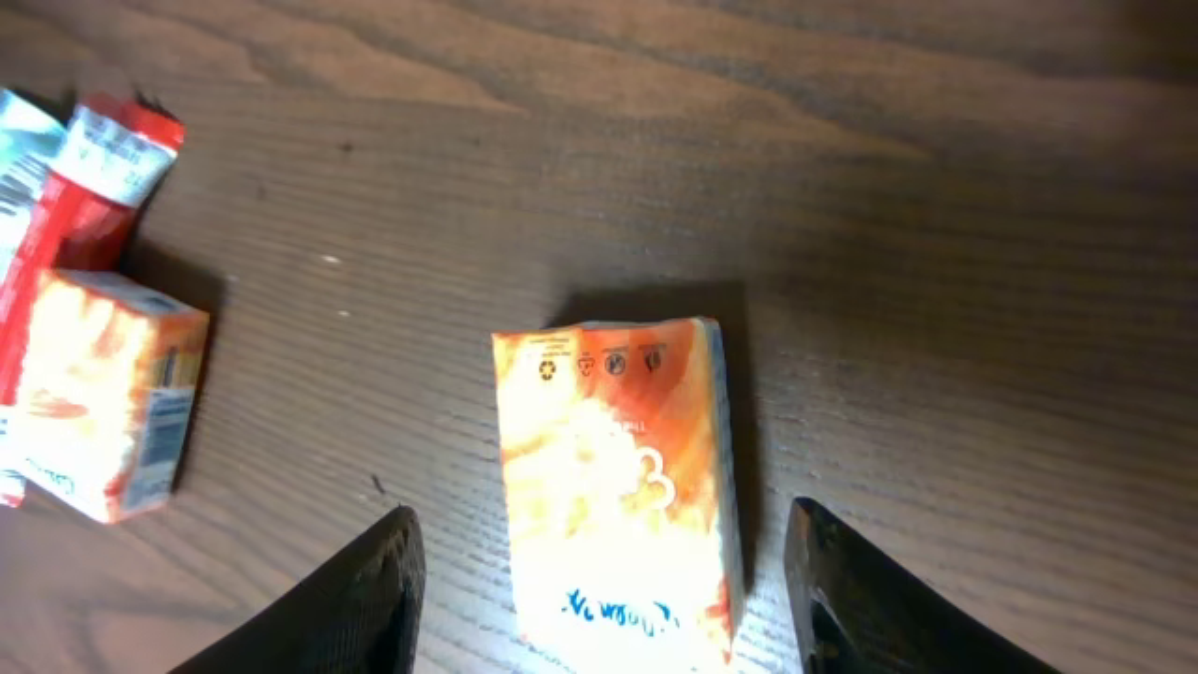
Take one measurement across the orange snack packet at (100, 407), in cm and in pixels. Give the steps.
Physical size ~ 7.8 cm
Endpoints: (79, 510), (128, 280)
Size in the image = sqrt((128 - 79)**2 + (510 - 280)**2) = 235 px
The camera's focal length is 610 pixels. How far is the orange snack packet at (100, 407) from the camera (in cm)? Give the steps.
Distance from the camera = focal length * physical size / size in the image = 610 * 7.8 / 235 = 20.2 cm
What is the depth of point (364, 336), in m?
0.190
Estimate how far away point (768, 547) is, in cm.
14.9
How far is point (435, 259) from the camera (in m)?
0.180
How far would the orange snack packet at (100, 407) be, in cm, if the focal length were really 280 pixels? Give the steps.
Distance from the camera = focal length * physical size / size in the image = 280 * 7.8 / 235 = 9.3 cm
